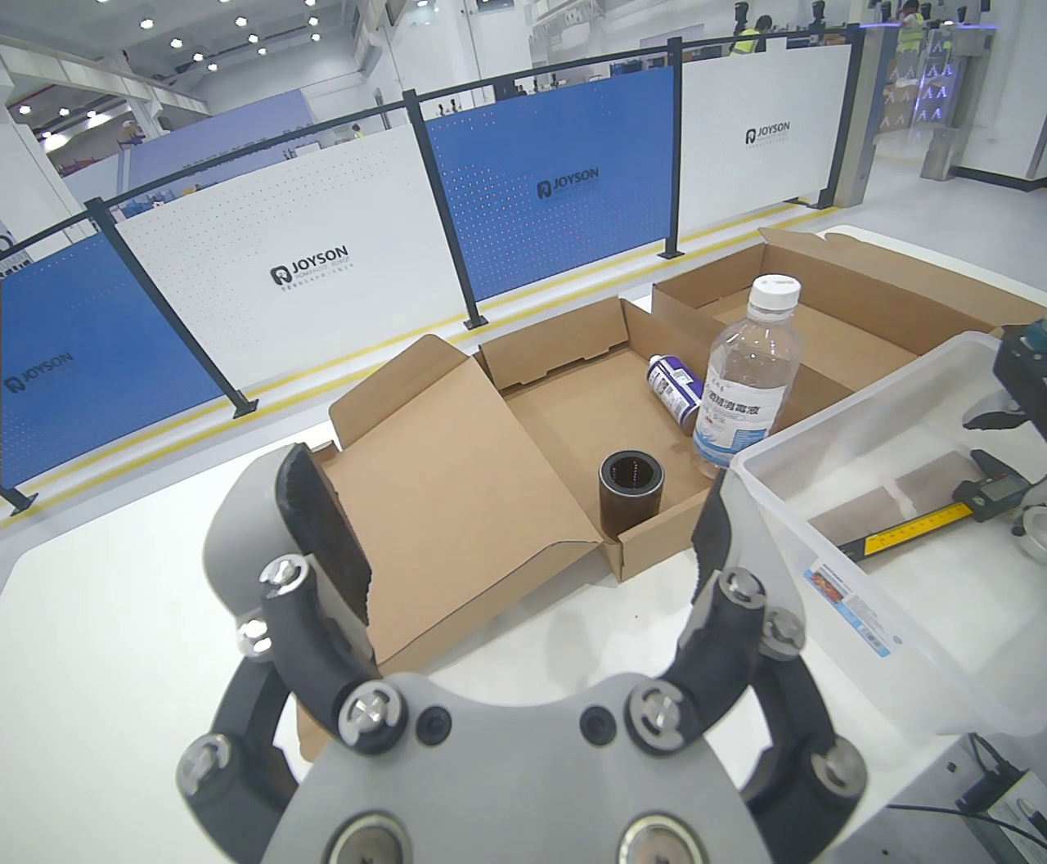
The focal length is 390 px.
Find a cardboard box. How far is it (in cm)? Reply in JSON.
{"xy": [873, 307], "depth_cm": 47.0}
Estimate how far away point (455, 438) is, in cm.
41.2
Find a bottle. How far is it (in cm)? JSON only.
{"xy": [754, 361], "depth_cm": 28.1}
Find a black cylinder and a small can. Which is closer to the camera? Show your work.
Black cylinder: at (631, 475), depth: about 32.5 cm
Small can: at (671, 379), depth: about 42.5 cm
Compare the depths: 32.5 < 42.5
Closer to the camera: black cylinder
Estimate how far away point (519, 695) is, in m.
0.281
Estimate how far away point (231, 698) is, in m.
0.070
